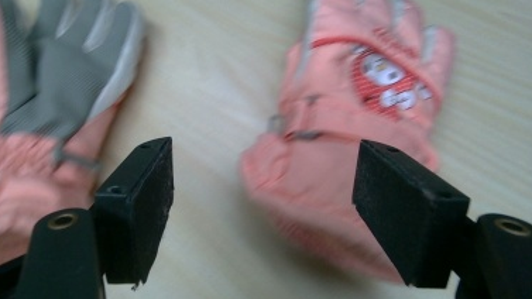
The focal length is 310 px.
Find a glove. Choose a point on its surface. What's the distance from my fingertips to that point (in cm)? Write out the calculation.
Where the fingertips would meet: at (258, 153), depth ≈ 11.2 cm
Glove: at (370, 64), depth ≈ 16.3 cm
Ahead = object depth - fingertip depth = 16.3 - 11.2 = 5.1 cm
Right of the fingertips ≈ 6.4 cm
Down from the fingertips ≈ -4.4 cm
Total distance = √(ahead² + right² + down²) = √(5.1² + 6.4² + (-4.4)²) = 9.3 cm
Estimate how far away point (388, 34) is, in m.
0.17
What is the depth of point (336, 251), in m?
0.14
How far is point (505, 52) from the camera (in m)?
0.22
